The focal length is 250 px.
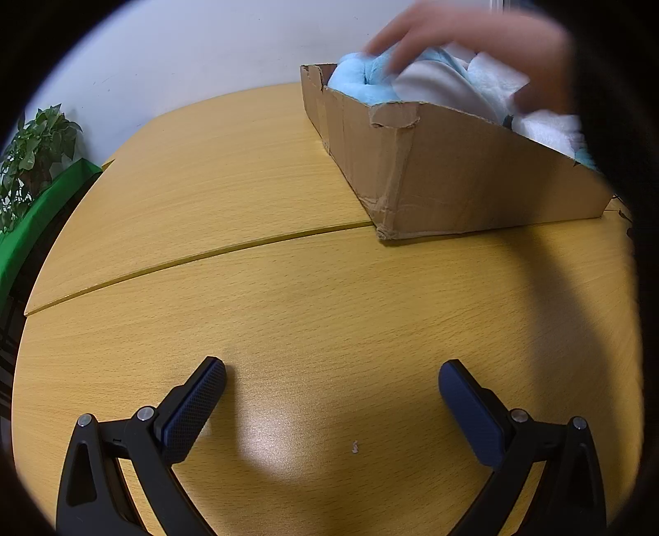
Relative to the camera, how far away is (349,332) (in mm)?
121

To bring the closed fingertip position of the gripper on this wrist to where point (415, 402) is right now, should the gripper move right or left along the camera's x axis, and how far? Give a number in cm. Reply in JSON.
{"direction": "right", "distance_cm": 3.8}

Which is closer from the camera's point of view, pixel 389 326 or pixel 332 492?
pixel 332 492

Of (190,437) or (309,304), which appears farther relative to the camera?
(309,304)

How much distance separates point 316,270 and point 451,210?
0.311ft

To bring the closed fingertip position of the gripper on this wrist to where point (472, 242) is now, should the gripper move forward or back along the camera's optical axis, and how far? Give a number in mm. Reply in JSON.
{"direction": "forward", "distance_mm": 32}

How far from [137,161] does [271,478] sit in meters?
0.45

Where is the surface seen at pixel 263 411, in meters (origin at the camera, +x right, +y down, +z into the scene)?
(-0.030, 0.054, 0.098)

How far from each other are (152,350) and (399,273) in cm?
14.6

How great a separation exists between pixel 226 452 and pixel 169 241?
14.9 cm

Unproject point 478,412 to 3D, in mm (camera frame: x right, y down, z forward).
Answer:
(50, 43, 67)

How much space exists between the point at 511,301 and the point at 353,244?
0.359 feet

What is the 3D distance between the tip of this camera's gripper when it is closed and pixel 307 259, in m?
0.06

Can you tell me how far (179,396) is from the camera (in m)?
0.07

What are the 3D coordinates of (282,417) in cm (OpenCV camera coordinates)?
(-2.1, 5.6, 9.7)

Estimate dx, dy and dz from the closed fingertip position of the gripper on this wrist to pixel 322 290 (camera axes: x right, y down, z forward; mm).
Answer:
(-4, -32, 4)

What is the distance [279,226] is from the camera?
166 millimetres

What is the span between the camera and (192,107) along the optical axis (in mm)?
531

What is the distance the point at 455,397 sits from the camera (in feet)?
0.28

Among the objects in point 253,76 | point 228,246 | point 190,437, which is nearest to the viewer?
point 190,437

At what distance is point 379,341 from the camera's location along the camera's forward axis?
0.12m

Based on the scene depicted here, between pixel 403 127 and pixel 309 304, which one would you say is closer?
pixel 403 127

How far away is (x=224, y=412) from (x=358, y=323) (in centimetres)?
7.7

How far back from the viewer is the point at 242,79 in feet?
1.95

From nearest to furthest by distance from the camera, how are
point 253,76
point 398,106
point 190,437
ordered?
point 190,437
point 398,106
point 253,76

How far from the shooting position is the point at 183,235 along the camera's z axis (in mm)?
163

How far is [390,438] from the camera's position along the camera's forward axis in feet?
0.30
